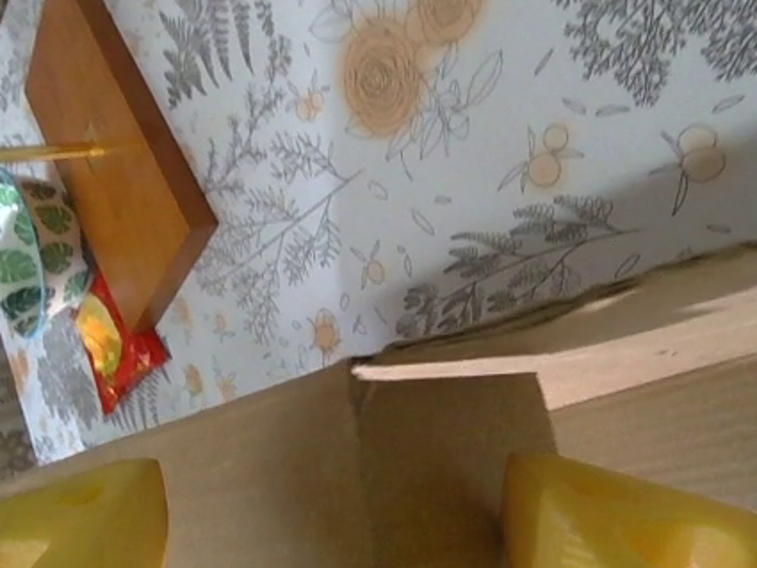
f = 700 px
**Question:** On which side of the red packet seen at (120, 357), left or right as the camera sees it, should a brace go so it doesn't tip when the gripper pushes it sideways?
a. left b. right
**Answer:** a. left

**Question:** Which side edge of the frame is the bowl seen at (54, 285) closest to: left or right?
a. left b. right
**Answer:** a. left

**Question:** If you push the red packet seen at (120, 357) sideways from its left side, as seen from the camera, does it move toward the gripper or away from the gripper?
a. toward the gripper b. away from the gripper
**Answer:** a. toward the gripper

